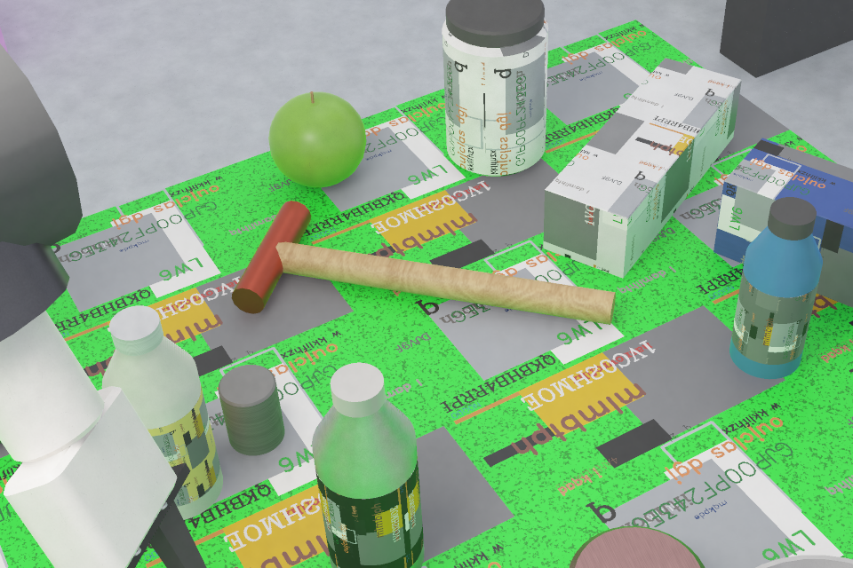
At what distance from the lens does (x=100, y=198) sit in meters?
2.382

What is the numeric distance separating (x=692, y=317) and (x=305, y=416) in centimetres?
30.4

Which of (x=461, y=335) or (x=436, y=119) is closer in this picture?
(x=461, y=335)

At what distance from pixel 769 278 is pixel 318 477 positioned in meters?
0.337

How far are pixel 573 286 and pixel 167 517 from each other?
1.422 ft

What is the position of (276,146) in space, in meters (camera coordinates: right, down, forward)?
(-0.126, -0.116, 1.062)

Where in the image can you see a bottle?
(777, 292)

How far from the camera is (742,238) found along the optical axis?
0.987 m

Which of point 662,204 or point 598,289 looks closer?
point 598,289

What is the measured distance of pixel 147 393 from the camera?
76.4 centimetres

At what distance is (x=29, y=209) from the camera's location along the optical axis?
513 millimetres

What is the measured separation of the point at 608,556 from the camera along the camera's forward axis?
0.763m

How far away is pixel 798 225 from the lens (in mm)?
828

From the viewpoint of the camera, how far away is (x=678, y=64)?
1.107 metres

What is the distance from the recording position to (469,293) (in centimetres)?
96.7

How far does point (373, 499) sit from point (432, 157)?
466 mm

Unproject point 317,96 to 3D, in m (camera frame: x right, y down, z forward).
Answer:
(-0.092, -0.160, 1.069)

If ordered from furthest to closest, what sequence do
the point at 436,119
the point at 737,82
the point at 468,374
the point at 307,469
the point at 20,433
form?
1. the point at 436,119
2. the point at 737,82
3. the point at 468,374
4. the point at 307,469
5. the point at 20,433
